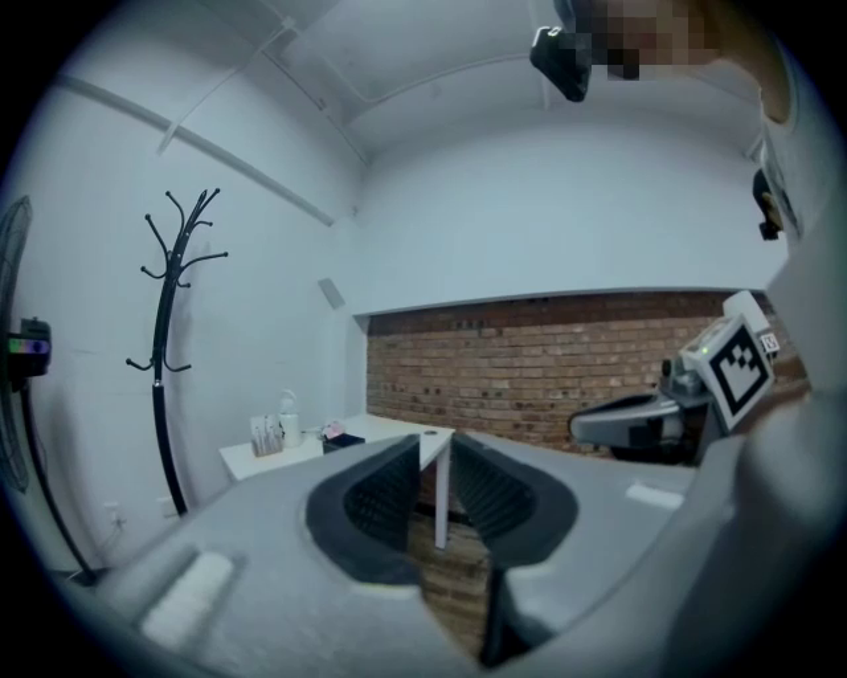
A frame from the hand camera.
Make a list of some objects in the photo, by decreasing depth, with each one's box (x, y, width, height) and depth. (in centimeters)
- white bottle: [279, 389, 23, 59]; 60.5 cm
- white tissue box: [250, 416, 33, 41]; 53.3 cm
- black box: [323, 433, 42, 21]; 51.4 cm

